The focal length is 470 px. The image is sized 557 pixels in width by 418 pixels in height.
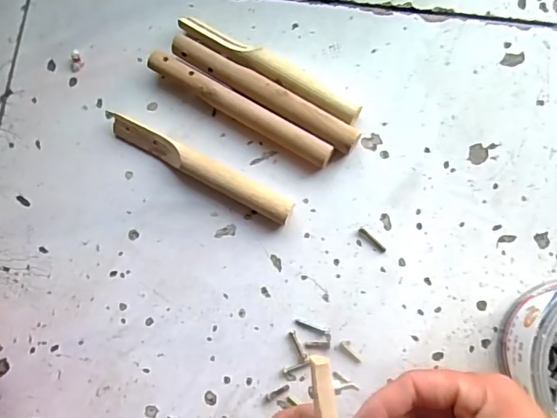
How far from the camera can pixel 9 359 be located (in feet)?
1.35

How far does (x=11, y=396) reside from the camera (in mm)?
407

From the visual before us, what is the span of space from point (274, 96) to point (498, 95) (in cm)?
18.4

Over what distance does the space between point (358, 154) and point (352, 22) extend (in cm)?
11.7

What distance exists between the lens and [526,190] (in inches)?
14.83

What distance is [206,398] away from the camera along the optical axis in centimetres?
38.6

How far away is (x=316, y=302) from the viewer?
15.17 inches

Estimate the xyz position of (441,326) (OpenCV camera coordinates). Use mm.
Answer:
(128, 92, 373)

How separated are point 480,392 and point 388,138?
0.720ft

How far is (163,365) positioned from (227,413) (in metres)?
0.07

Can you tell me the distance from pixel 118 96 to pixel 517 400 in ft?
1.25

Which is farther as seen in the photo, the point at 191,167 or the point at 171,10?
the point at 171,10

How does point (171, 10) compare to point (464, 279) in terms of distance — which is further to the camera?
point (171, 10)

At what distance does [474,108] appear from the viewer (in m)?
0.39

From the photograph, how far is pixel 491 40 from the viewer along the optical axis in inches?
15.55

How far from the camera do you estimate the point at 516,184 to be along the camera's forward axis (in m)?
0.38

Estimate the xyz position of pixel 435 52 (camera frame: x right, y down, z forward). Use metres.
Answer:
(0.132, -0.132, 0.399)

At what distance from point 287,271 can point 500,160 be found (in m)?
0.20

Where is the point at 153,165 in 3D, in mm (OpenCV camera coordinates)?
(-109, -38, 415)

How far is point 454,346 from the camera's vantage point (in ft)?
1.21

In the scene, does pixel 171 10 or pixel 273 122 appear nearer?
pixel 273 122
